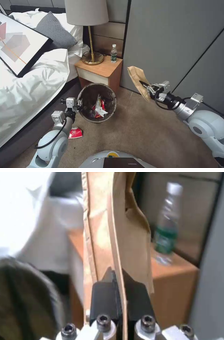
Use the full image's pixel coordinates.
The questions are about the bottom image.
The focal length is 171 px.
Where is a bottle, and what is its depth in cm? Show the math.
Pixel: (167, 226)
Edge pixels: (158, 216), (178, 220)
Size in the image = sqrt((178 - 158)^2 + (220 - 216)^2) = 20 px
Physical size: about 5.8 cm
Distance = focal length * physical size / size in the image = 171 * 5.8 / 20 = 49.6 cm
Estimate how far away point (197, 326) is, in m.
0.578
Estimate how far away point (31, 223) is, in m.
0.592
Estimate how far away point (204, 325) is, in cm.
55.0
